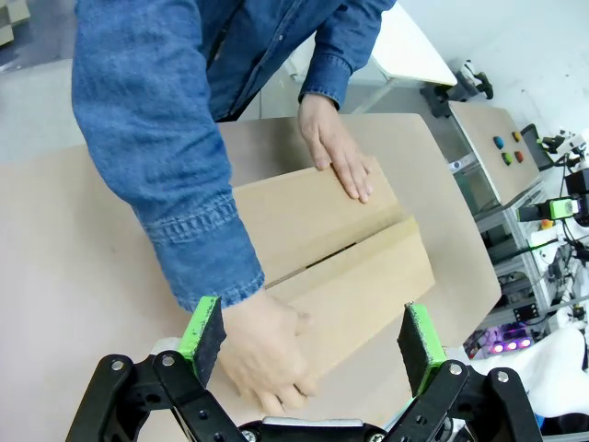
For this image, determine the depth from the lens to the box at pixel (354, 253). approximately 0.455 m
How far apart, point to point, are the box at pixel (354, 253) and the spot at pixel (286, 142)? approximately 0.271 m
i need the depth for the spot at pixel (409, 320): approximately 0.125 m
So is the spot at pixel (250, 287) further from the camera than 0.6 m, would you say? no
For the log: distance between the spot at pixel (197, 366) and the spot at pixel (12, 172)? approximately 0.463 m
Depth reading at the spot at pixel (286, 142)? approximately 0.615 m
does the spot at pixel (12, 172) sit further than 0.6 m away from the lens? no
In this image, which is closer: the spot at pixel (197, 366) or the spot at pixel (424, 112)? the spot at pixel (197, 366)
